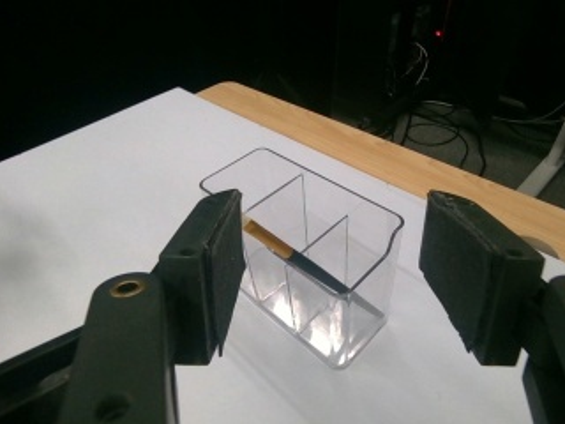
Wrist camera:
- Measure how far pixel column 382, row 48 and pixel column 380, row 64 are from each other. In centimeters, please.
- 6.1 cm or so.
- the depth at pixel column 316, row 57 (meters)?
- Approximately 1.522 m.
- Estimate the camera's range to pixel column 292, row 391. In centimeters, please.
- The depth is 25.4 cm.
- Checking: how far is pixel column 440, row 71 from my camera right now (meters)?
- Approximately 1.812 m.
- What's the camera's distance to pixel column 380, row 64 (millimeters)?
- About 1492 mm.
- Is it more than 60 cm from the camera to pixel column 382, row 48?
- yes
